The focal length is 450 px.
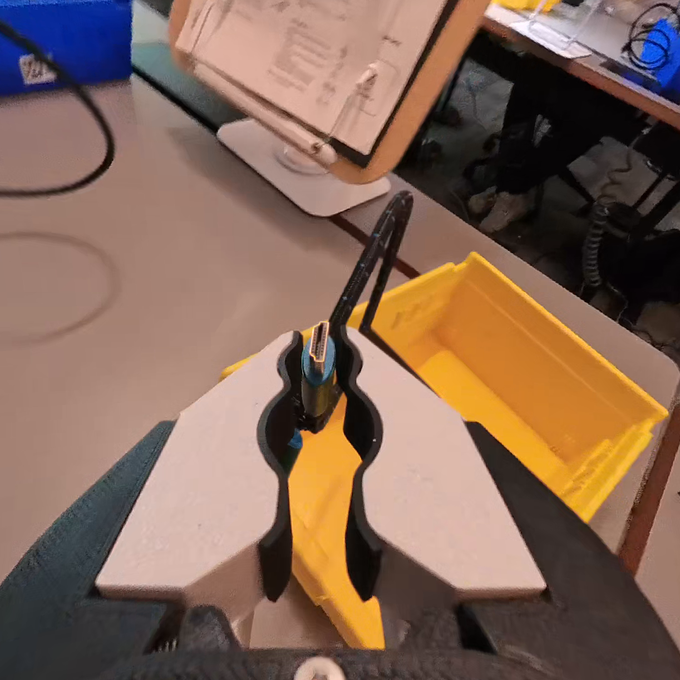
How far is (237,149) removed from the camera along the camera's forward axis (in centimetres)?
63.8

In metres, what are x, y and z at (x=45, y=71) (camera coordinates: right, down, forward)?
(-0.392, -0.349, 0.604)

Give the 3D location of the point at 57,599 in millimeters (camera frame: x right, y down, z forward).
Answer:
(-39, 36, 57)

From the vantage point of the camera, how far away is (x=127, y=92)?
672 mm

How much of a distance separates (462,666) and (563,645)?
1.6 cm

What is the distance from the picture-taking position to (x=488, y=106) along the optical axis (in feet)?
9.900

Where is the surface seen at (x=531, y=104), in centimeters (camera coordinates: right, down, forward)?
(70.5, -86.5, 179.5)

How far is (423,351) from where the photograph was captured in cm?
48.1

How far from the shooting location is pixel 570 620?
0.192ft

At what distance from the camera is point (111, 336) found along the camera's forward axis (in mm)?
398

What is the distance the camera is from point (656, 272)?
186.5 cm

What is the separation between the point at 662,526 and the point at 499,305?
0.846 ft

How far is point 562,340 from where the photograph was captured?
406 mm

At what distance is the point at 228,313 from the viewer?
0.453 meters

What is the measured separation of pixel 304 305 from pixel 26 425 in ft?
0.903
